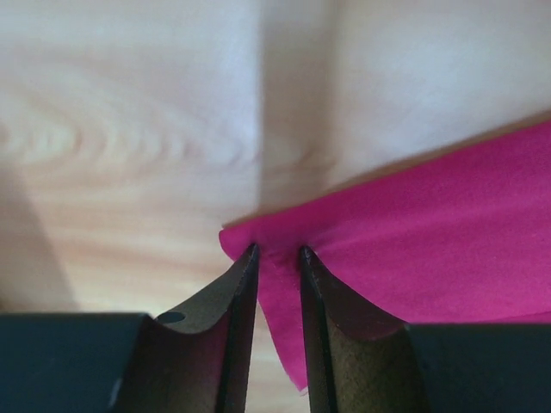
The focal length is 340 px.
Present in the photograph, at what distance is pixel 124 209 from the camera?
15.1 cm

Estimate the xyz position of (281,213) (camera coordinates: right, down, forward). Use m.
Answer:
(0.000, 0.002, 0.137)

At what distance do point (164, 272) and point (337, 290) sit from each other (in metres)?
0.110

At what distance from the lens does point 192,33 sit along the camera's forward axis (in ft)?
0.339

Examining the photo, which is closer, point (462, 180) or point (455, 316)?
point (462, 180)

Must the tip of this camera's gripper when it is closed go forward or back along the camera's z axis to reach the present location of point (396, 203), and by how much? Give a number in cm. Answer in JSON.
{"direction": "back", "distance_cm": 2.6}

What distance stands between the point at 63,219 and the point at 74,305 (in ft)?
0.240

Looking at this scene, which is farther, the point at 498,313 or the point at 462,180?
the point at 498,313

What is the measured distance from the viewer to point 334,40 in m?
0.099

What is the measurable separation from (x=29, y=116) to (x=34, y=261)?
9.3cm

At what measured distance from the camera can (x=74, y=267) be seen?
18.0 cm

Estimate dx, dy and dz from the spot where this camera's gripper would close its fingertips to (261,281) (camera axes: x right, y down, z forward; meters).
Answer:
(-0.008, 0.013, 0.004)

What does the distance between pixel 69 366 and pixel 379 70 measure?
0.343 ft

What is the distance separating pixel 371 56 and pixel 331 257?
7.8cm

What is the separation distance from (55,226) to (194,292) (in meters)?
0.076

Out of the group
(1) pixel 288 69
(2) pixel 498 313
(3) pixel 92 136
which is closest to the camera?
(1) pixel 288 69

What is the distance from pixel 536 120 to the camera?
10.5cm

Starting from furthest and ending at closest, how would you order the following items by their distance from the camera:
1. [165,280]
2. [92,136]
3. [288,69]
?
[165,280] → [92,136] → [288,69]

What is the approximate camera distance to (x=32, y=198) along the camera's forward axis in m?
0.154

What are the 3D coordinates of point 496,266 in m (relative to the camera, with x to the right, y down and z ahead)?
(0.086, 0.023, 0.133)

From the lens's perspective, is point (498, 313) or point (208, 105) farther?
point (498, 313)

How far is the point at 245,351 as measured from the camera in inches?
3.74

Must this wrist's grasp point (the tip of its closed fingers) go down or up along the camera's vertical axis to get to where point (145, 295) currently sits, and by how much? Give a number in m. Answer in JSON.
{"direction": "down", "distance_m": 0.028}

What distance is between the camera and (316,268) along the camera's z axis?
0.375 ft

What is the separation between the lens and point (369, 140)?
0.382ft

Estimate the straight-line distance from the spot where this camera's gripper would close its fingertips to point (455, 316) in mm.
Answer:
87

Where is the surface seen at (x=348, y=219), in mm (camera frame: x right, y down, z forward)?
(26, 4, 130)
